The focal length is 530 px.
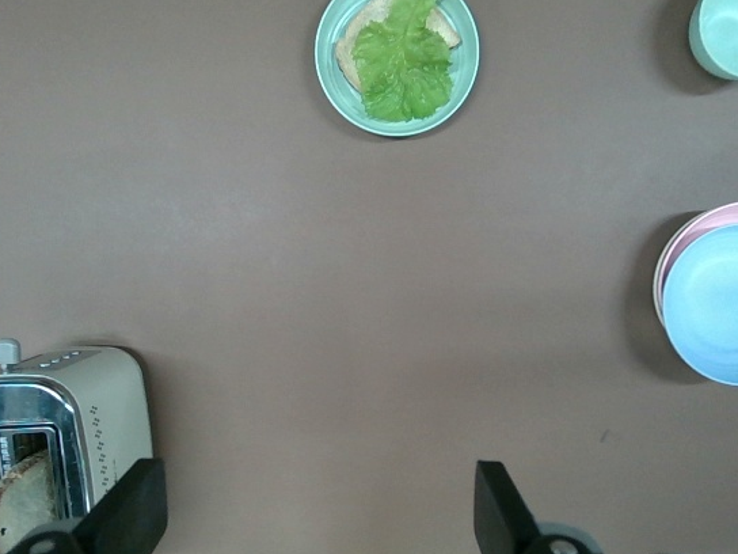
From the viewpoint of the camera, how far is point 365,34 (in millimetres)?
619

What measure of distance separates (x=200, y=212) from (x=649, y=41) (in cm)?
59.6

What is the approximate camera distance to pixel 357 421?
26.91 inches

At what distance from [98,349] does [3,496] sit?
20.6 cm

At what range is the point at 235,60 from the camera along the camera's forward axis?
2.133ft

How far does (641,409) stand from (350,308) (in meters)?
0.404

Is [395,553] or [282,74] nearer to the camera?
[282,74]

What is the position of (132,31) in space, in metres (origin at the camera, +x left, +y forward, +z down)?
(0.292, 0.644, -0.302)

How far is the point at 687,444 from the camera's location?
69.8 cm

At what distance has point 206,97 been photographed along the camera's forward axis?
0.652 metres

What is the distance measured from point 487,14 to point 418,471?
0.586m

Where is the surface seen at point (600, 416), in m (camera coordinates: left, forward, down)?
(-0.304, 0.692, 0.183)

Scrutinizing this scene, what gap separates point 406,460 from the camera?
68.9cm

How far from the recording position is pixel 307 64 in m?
0.653

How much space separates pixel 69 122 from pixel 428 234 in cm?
47.1

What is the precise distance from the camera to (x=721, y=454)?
27.54 inches

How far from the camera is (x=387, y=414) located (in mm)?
684

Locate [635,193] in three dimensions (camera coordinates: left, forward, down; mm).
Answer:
(-336, 674, -105)

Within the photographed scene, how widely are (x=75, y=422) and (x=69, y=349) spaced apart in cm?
18.3
